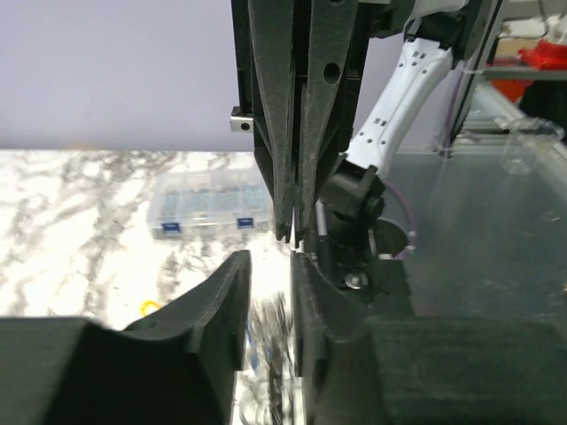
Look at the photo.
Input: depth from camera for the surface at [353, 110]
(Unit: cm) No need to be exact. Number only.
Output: 21
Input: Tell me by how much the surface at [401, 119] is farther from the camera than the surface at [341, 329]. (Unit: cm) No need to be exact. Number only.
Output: 39
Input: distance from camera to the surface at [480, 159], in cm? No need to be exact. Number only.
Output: 76
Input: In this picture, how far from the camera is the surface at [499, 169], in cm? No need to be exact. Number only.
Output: 74
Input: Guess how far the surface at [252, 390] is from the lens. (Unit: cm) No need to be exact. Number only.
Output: 40
